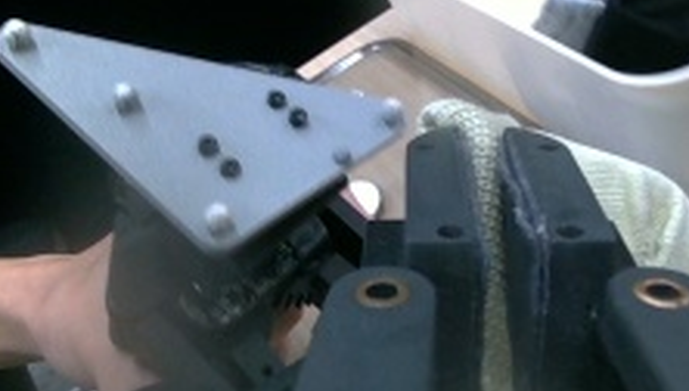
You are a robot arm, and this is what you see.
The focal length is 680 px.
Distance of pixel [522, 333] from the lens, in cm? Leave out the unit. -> 8.4
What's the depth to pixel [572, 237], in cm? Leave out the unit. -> 7.6
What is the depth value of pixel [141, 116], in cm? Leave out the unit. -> 15.3
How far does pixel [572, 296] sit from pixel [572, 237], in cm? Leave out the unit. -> 0.7
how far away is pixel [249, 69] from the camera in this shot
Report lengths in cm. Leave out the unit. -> 16.9
